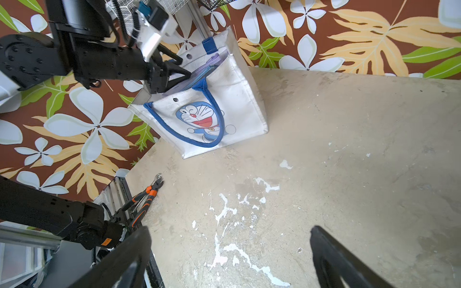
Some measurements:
Q1. After a 490 millimetres push forward along its pointing axis, is the end effector still shy of the canvas bag at (226, 92)? Yes or no?
A1. No

Q2. What's the horizontal offset of the canvas bag at (226, 92) from the tool tip in this view? [millimetres] Write numbers in words.
A2. Left: ten millimetres

